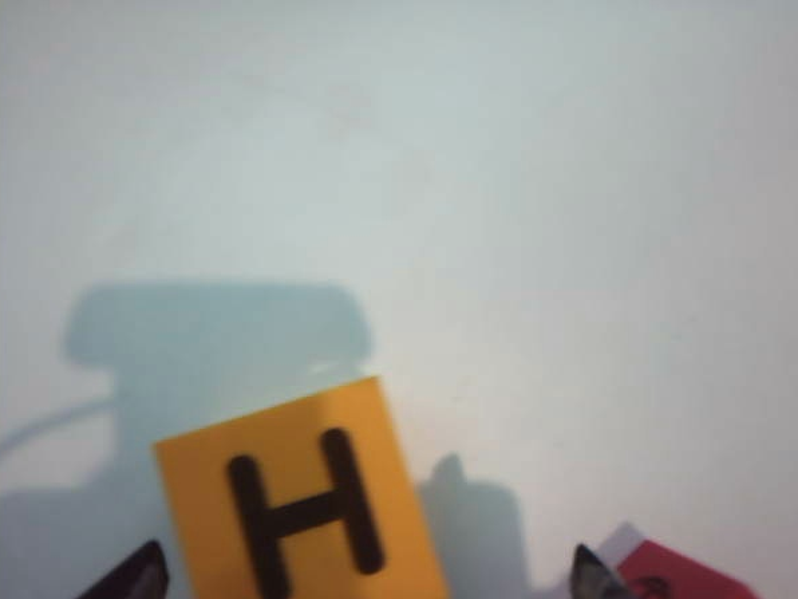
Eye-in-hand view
Point the gripper at the yellow block at (331, 595): going by the camera picture, up or down?
Answer: down
